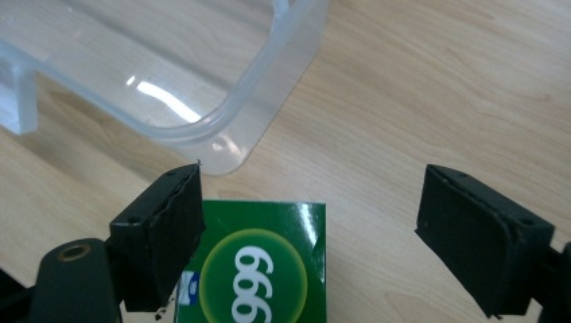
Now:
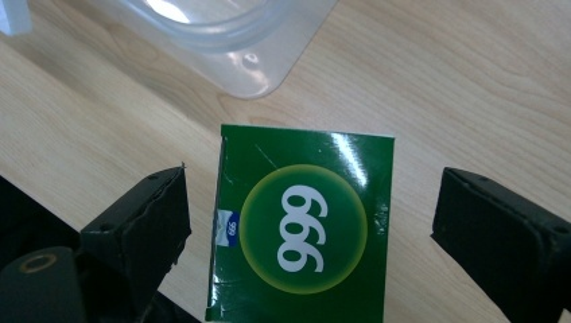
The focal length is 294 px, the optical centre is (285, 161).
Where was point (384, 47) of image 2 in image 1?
[329, 129]
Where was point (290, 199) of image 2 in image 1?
[242, 259]
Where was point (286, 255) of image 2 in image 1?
[239, 309]
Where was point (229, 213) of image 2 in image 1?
[191, 273]
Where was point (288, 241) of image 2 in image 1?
[241, 296]
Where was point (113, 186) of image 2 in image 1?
hidden
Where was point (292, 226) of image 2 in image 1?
[244, 282]
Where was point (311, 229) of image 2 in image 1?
[260, 284]
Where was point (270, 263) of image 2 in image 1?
[225, 317]
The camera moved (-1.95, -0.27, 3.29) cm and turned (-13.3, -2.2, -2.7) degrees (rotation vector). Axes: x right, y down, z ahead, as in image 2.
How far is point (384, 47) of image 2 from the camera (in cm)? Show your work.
Same point in image 1: (329, 129)
Lens distortion: small
With the camera's turn undone = (329, 129) rotated by (13.3, 2.2, 2.7) degrees = (347, 59)
Parallax in x = 347 − 384 = -37 px
Pixels from centre = 347 − 285 = 62 px
Depth = (focal length × move right − pixels from centre × move ahead) ÷ parallax = (294 × (-1.95) − 62 × 3.29) ÷ (-37) = (-573.3 − 203.98) ÷ (-37) = -777.28 ÷ (-37) = 21.0 cm
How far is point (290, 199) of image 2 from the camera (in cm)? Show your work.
Same point in image 1: (242, 259)
Lens distortion: small
With the camera's turn undone = (242, 259) rotated by (13.3, 2.2, 2.7) degrees = (252, 185)
Parallax in x = 252 − 290 = -38 px
Pixels from centre = 252 − 285 = -33 px
Depth = (focal length × move right − pixels from centre × move ahead) ÷ parallax = (294 × (-1.95) − (-33) × 3.29) ÷ (-38) = (-573.3 − (-108.57)) ÷ (-38) = -464.73 ÷ (-38) = 12.2 cm
